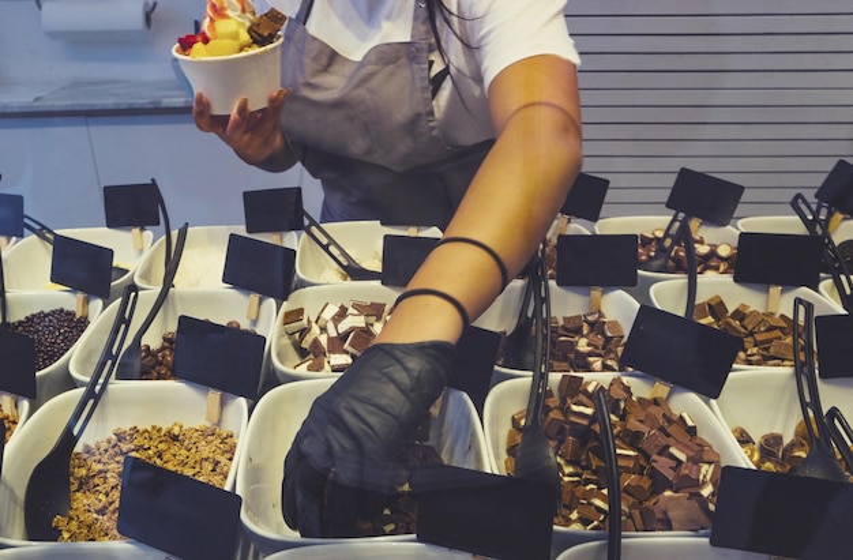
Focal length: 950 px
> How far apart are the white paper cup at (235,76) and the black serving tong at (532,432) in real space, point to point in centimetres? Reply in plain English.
The distance of the white paper cup at (235,76) from the black serving tong at (532,432) is about 48.8 cm.
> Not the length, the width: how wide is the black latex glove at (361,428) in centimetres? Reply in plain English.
The black latex glove at (361,428) has a width of 8.9 cm.
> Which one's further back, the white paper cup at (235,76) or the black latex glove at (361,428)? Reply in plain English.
In terms of distance to the camera, between the white paper cup at (235,76) and the black latex glove at (361,428) the larger belongs to the white paper cup.
